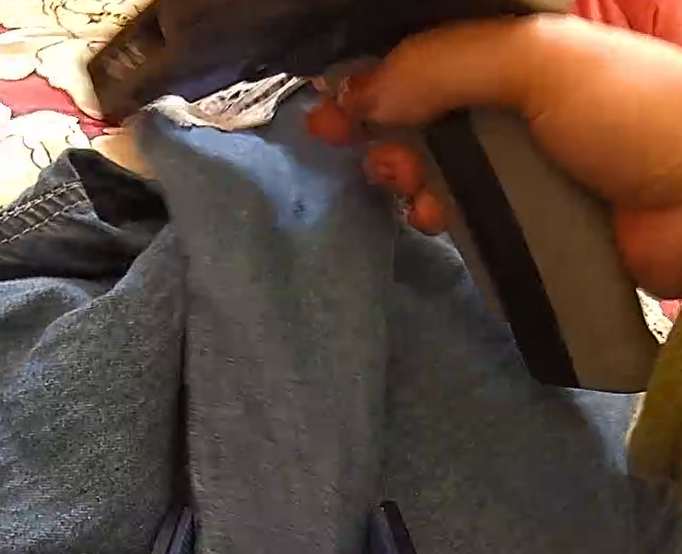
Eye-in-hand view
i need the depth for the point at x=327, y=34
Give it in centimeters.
11.9 centimeters
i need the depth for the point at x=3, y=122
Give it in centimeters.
19.0 centimeters
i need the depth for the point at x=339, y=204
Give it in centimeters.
17.4 centimeters
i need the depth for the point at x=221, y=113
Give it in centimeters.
20.9 centimeters
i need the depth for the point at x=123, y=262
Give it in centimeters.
13.3 centimeters
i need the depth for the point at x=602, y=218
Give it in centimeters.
12.5 centimeters
